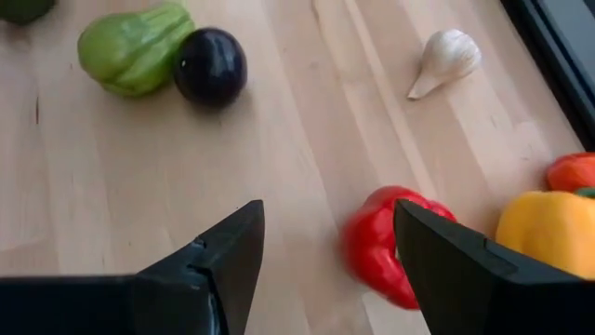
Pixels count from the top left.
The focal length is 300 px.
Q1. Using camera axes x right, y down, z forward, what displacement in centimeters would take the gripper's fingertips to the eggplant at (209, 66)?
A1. (-8.1, -10.0, 13.1)

